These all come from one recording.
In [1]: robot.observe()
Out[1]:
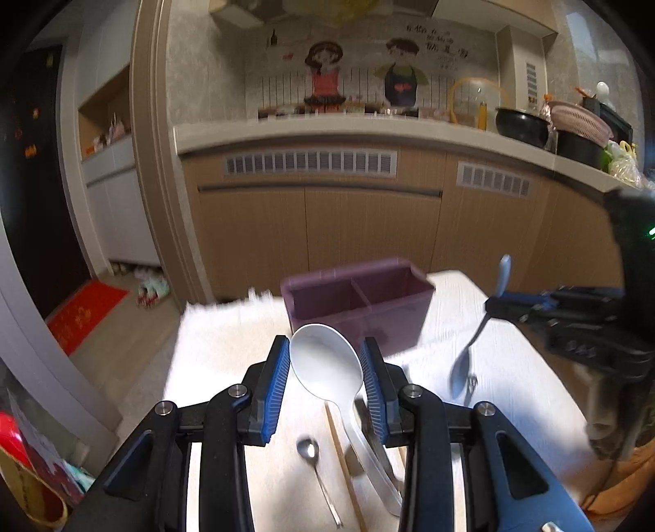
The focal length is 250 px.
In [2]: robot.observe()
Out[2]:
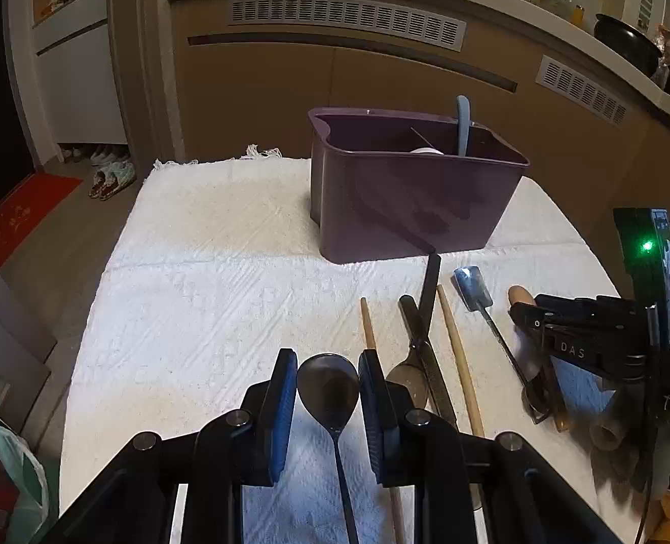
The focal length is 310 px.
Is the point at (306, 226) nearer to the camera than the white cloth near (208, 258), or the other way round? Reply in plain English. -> The white cloth near (208, 258) is closest.
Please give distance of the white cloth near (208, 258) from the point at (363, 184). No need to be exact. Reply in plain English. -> Approximately 15cm.
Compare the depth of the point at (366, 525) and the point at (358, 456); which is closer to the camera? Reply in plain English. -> The closer one is the point at (366, 525).
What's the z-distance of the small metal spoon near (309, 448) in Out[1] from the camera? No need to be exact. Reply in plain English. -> The depth is 24cm.
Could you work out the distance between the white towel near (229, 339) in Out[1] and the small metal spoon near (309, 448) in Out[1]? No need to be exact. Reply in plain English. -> That's roughly 22cm.
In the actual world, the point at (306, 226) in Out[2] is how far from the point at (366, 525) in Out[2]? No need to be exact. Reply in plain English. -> Straight line: 25cm.
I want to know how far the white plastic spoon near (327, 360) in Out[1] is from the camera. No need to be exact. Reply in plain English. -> Estimated at 13cm.
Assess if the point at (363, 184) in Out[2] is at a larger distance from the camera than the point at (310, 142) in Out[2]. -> No.
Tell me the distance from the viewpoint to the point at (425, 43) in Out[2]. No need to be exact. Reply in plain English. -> Approximately 55cm.
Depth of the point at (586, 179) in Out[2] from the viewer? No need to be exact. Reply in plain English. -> Somewhere near 63cm.
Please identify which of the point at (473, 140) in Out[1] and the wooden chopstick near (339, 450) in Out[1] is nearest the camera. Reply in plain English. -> Closer: the wooden chopstick near (339, 450) in Out[1]
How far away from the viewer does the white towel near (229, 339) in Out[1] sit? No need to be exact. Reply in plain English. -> I'd say 38cm.
